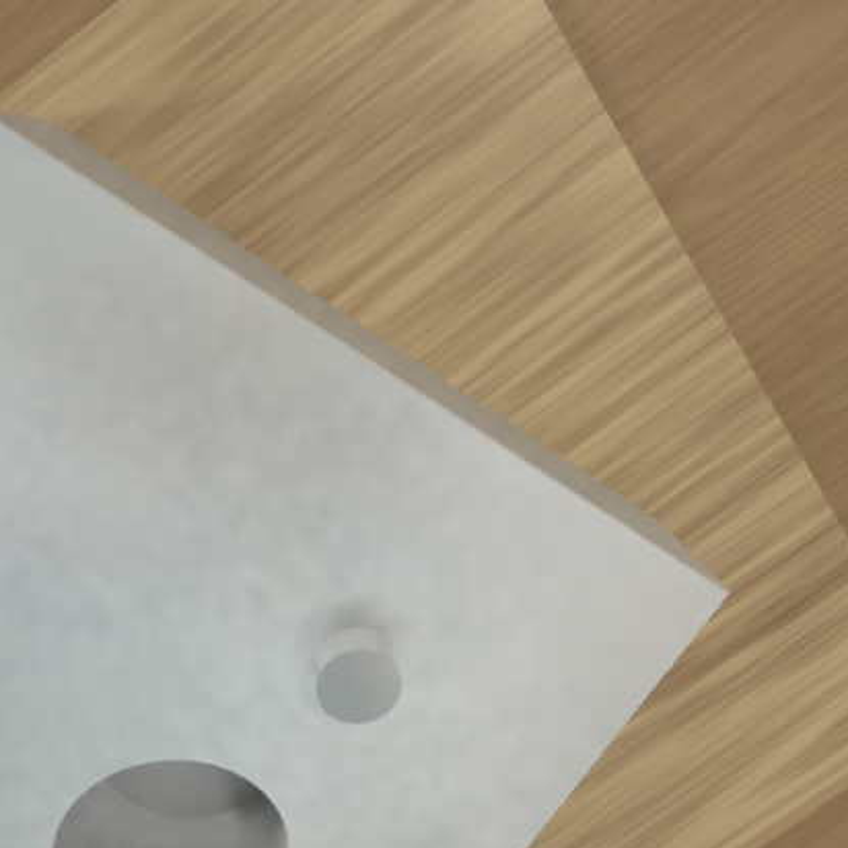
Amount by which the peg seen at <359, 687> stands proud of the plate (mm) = 9
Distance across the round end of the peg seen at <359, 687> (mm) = 17
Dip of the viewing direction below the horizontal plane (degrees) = 73
